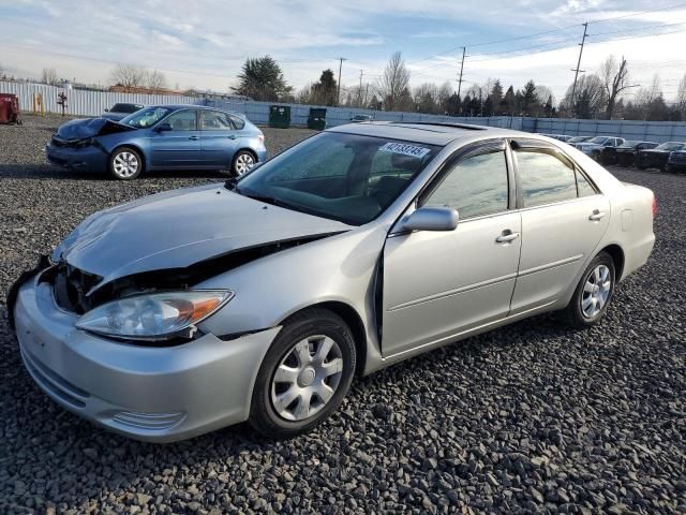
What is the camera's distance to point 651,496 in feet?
9.01

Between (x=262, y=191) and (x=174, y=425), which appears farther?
(x=262, y=191)

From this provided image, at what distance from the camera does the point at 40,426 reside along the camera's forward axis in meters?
2.88

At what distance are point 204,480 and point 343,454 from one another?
2.23 ft

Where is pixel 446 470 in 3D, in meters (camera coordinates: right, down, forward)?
(0.50, 1.03, 2.80)

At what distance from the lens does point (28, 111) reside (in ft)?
127

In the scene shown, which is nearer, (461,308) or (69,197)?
(461,308)

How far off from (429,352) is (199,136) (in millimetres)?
8642

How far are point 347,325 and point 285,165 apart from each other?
1.57 meters

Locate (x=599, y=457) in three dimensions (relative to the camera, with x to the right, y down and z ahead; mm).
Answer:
(1333, 1038, 3010)

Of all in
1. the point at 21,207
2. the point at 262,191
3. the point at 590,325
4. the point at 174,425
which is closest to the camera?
the point at 174,425

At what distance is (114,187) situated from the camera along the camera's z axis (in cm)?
980

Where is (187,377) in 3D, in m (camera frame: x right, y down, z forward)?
(-0.65, 0.50, 2.43)

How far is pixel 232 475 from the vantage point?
8.65ft

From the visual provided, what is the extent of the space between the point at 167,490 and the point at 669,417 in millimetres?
2891

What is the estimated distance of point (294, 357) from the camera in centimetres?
283

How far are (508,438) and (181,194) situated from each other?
8.28ft

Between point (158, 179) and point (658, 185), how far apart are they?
52.6 feet

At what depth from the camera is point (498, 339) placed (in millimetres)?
4410

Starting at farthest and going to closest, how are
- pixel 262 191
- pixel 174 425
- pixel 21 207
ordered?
pixel 21 207 > pixel 262 191 > pixel 174 425

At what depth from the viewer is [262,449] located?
2.85 metres

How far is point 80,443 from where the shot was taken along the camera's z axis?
9.09 feet

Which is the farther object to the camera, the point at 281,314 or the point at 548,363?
the point at 548,363
